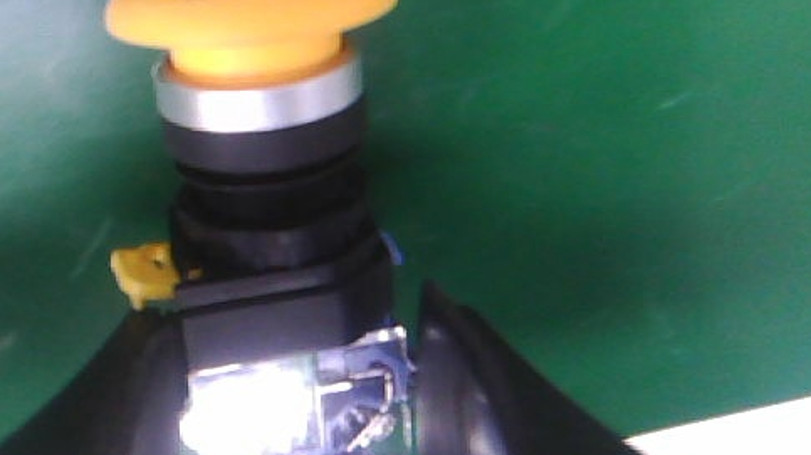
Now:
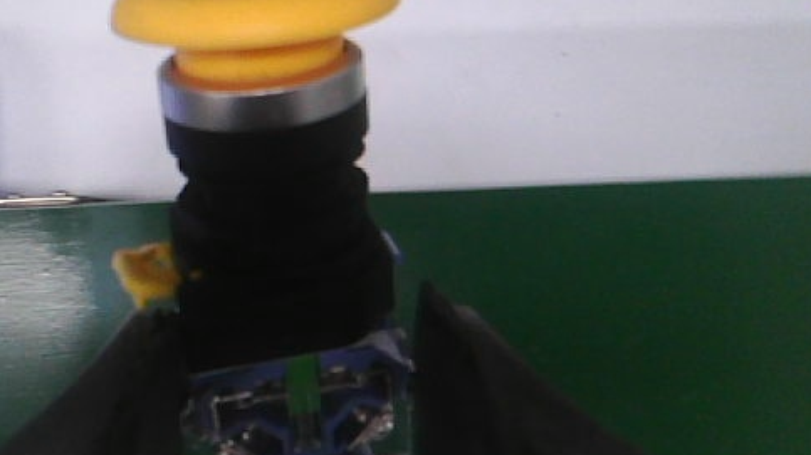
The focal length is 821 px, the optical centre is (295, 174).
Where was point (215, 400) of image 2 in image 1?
moved
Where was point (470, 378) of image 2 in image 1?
on the gripper
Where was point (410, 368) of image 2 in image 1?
on the gripper
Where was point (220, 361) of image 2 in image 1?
moved
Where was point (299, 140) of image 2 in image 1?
moved
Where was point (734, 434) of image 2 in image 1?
[448, 233]
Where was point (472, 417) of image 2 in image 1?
on the gripper
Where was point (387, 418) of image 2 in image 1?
moved
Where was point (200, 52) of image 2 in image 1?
moved
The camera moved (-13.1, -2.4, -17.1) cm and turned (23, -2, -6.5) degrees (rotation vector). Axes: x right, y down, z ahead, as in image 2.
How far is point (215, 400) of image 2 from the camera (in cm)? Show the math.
In image 1: it moved, so can't triangulate
Estimated depth ≈ 12.1 cm
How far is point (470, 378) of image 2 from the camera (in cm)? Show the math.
In image 1: it moves with the camera, so can't triangulate
Estimated depth ≈ 9.9 cm
